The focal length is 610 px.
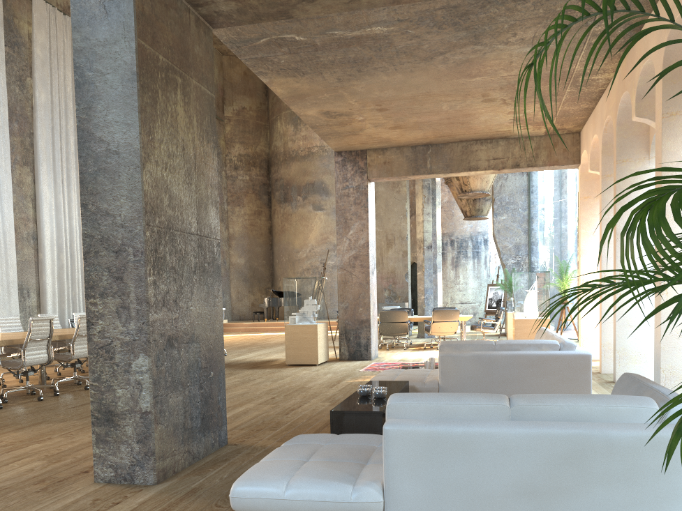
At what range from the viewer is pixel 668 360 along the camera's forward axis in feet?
18.6

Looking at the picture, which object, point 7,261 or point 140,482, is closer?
point 140,482

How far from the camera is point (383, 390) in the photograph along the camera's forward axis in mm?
4701

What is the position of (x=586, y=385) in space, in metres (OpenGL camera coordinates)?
(2.19, -1.16, -5.35)

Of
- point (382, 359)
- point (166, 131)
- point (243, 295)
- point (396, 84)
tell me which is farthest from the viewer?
point (243, 295)

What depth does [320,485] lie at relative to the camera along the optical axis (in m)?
2.52

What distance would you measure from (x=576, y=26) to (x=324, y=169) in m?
19.4

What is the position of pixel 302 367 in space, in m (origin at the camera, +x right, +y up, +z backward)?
(-0.65, -1.90, -10.27)

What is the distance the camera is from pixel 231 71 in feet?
89.5

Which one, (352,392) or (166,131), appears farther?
(352,392)

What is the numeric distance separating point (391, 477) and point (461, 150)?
925 centimetres

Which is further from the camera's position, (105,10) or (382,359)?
(382,359)

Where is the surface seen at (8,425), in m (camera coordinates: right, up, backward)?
(-3.22, -1.64, -5.80)

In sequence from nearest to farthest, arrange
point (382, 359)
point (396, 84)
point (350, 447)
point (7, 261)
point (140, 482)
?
point (350, 447) → point (140, 482) → point (396, 84) → point (382, 359) → point (7, 261)

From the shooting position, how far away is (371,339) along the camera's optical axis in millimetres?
11263

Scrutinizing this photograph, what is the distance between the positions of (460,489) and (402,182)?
53.4 feet

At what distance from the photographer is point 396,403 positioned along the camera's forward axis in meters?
2.58

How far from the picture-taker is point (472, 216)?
20.0 meters

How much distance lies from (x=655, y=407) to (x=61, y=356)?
7917 mm

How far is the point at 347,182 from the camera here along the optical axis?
11.5 m

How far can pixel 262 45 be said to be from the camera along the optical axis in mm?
6854

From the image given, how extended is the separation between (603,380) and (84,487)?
21.3 feet

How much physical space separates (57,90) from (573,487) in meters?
16.8
